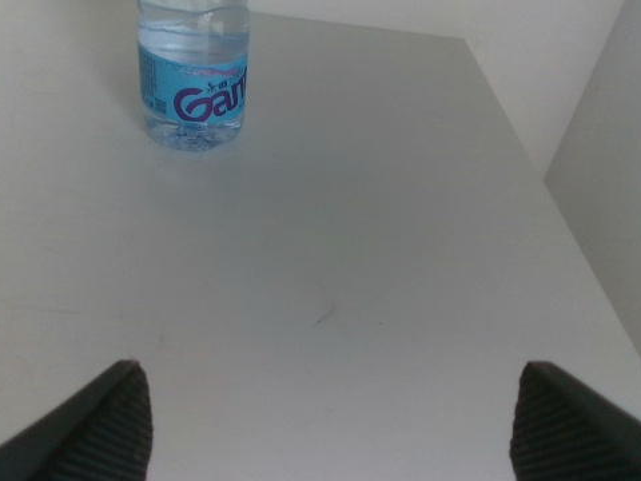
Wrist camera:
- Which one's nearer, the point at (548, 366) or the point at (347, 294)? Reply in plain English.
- In the comparison between the point at (548, 366) and the point at (347, 294), the closer to the camera is the point at (548, 366).
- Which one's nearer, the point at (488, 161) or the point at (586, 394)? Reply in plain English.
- In the comparison between the point at (488, 161) and the point at (586, 394), the closer to the camera is the point at (586, 394).
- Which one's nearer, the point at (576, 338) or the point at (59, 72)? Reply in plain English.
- In the comparison between the point at (576, 338) and the point at (59, 72), the closer to the camera is the point at (576, 338).
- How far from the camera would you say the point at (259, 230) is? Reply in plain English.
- From the look of it, the point at (259, 230) is 13.3 inches from the camera.
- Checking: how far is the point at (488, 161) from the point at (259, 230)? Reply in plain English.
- The distance of the point at (488, 161) from the point at (259, 230) is about 7.6 inches.
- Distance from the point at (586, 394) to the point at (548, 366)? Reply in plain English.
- The point at (548, 366) and the point at (586, 394) sit about 0.5 inches from each other.
